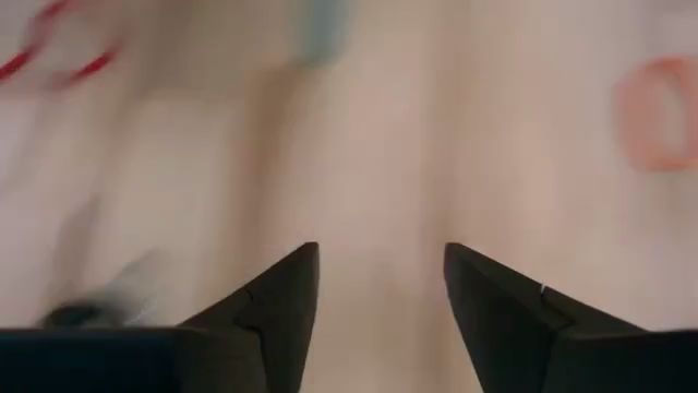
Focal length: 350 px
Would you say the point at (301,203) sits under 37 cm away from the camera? Yes
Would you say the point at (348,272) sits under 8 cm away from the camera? No
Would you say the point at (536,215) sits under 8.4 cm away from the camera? No
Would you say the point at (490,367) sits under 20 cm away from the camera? Yes
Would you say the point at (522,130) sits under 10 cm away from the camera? No
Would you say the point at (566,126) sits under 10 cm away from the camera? No
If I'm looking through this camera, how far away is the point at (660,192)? About 17.6 cm
